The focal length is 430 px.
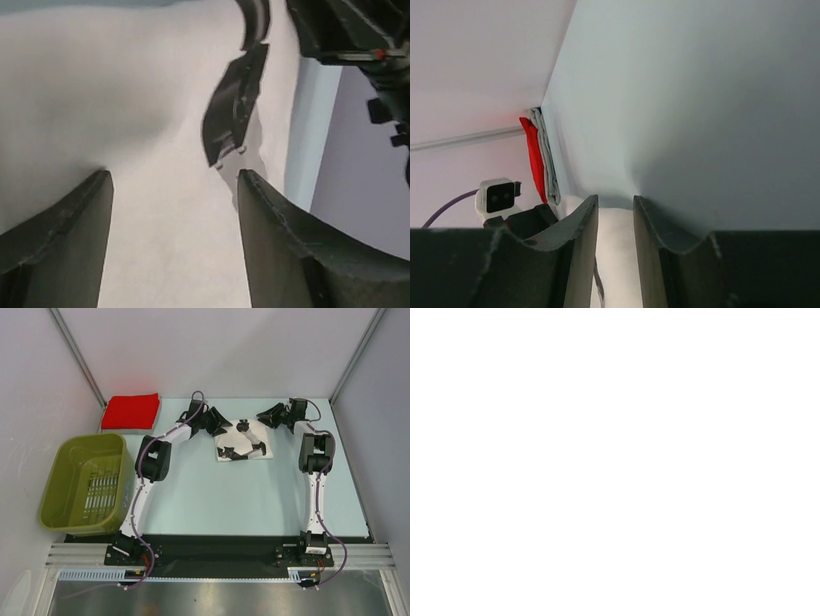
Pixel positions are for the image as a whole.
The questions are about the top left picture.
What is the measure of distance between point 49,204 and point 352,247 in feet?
0.26

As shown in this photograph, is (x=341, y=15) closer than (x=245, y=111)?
No

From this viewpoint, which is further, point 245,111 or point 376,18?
point 376,18

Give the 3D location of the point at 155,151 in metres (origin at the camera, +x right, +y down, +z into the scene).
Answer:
(-0.019, -0.001, 0.156)

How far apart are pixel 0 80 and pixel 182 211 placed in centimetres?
10.9

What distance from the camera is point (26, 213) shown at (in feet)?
0.36

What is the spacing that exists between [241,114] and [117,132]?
89 millimetres

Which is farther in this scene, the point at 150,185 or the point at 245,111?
the point at 245,111

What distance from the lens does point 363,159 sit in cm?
66.7

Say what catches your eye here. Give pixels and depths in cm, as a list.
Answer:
- white cloth (75, 103): 11.8 cm

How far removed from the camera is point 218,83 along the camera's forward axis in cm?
17.4

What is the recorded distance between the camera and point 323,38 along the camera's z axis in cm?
28.0

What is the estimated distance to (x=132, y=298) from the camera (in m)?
0.17

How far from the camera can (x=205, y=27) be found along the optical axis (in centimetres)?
15.5

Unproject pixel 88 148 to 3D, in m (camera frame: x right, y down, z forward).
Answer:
(-0.036, -0.002, 0.127)

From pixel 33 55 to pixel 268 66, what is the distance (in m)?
0.15

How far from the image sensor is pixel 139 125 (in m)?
0.14

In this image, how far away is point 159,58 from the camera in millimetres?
139
